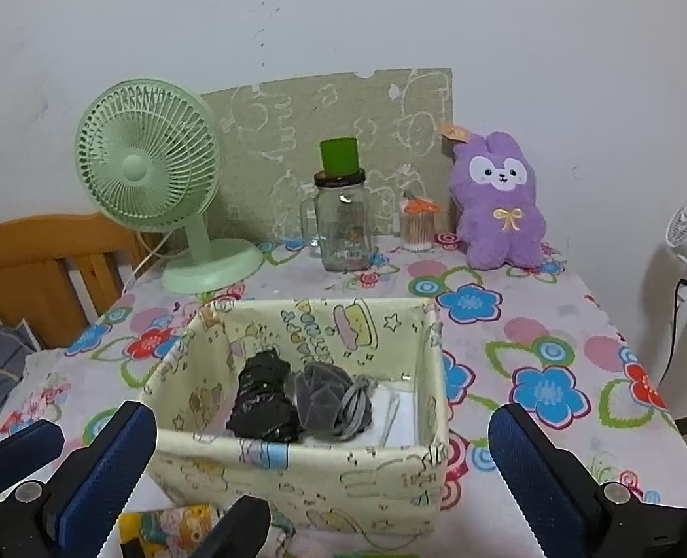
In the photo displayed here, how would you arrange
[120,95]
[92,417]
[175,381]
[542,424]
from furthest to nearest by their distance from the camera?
[120,95], [92,417], [542,424], [175,381]

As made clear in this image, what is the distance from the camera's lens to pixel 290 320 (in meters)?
0.334

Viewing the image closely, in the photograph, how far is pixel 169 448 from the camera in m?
0.203

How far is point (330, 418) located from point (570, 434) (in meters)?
0.209

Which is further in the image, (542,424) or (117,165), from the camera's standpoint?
(117,165)

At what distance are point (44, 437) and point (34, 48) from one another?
2.907 ft

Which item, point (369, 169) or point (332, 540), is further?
point (369, 169)

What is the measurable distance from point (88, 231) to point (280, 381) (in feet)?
2.142

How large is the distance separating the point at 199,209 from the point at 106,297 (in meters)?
0.459

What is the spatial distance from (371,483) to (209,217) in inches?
25.17

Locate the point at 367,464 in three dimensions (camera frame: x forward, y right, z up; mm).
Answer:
(188, 13, -93)

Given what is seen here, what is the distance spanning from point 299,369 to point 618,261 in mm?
700

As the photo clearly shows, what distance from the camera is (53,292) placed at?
81.2 centimetres

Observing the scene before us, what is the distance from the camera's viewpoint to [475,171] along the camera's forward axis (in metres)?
0.566

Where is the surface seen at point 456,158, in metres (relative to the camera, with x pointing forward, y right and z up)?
(0.599, 0.179, 0.189)

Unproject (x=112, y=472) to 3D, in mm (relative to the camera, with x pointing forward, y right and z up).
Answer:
(77, -55, -46)

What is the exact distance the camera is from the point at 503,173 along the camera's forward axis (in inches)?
21.75

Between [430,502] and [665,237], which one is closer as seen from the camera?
[430,502]

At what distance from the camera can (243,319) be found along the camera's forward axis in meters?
0.342

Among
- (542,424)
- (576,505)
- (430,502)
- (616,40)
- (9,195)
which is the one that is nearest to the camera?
(576,505)

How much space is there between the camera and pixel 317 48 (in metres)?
0.577

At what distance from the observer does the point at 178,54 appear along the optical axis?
586 mm

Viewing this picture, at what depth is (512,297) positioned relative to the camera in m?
0.484
